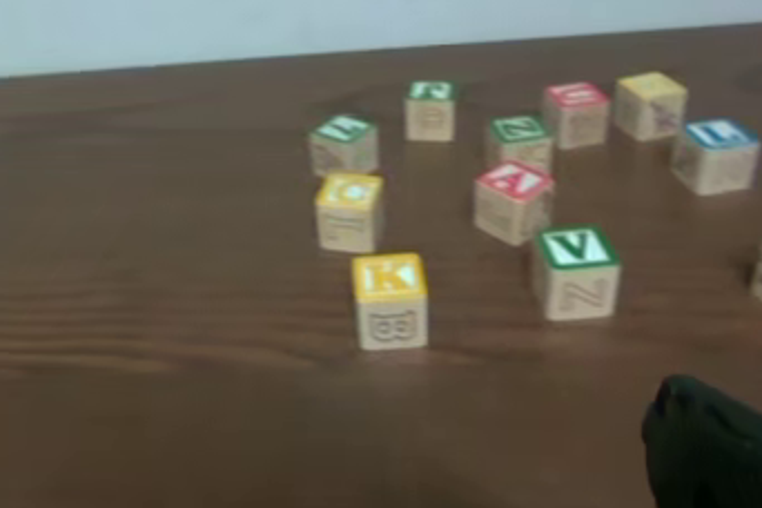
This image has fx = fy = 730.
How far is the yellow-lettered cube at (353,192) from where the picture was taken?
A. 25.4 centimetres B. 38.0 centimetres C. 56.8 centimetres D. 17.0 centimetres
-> B
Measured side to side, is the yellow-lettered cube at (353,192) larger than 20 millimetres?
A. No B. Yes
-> B
